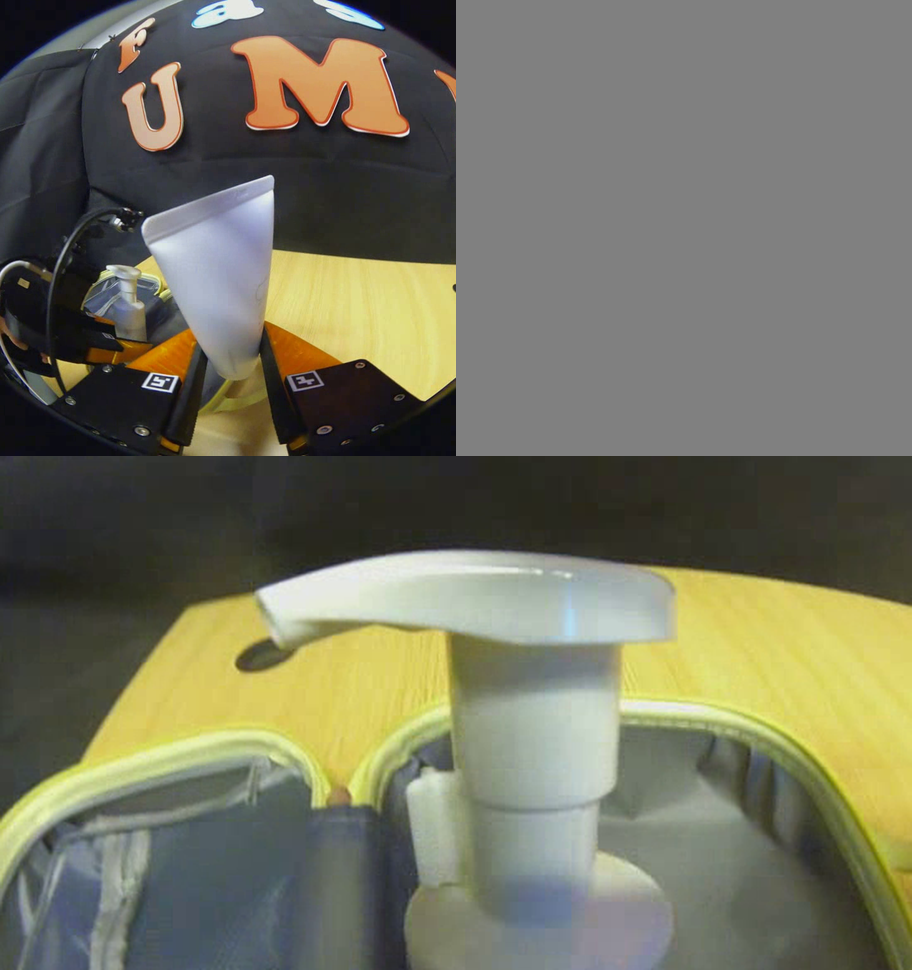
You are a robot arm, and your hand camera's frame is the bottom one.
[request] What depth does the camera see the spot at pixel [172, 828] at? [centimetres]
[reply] Maybe 26.0 cm.
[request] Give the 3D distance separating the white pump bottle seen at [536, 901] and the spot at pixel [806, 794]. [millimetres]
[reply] approx 209 mm
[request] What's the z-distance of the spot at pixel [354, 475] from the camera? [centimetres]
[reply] The spot at pixel [354, 475] sits about 42.1 cm away.
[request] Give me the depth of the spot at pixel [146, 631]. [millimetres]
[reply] About 534 mm from the camera.
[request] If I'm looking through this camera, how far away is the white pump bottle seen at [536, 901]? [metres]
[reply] Close to 0.080 m.
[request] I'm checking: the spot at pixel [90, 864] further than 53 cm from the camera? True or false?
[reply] False
